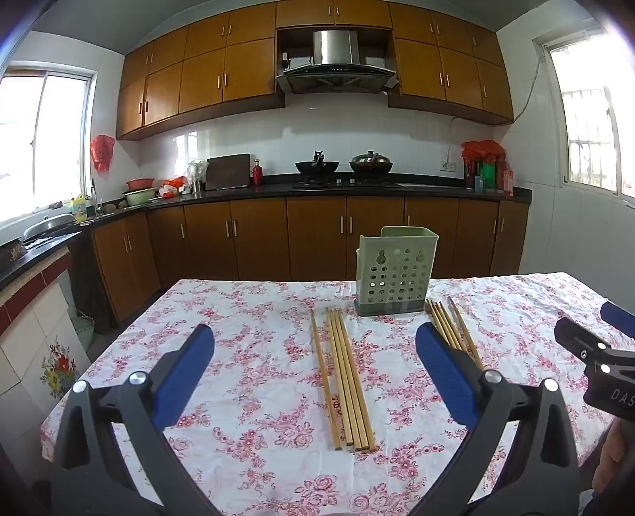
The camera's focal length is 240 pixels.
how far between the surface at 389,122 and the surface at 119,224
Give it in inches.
~86.9 in

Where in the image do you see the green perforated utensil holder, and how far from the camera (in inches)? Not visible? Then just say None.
393,272, 14.9 in

